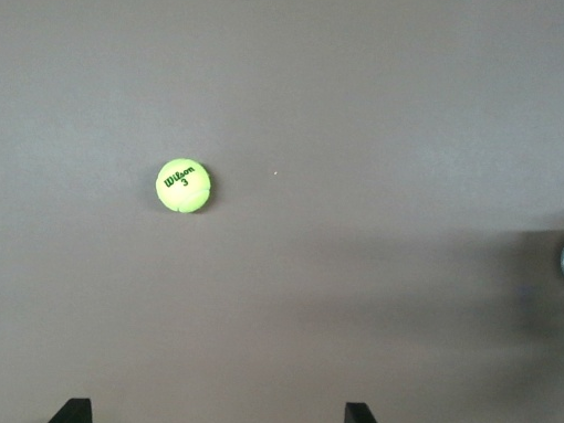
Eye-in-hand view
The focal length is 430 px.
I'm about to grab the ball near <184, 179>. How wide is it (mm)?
68
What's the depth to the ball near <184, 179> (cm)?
53.1
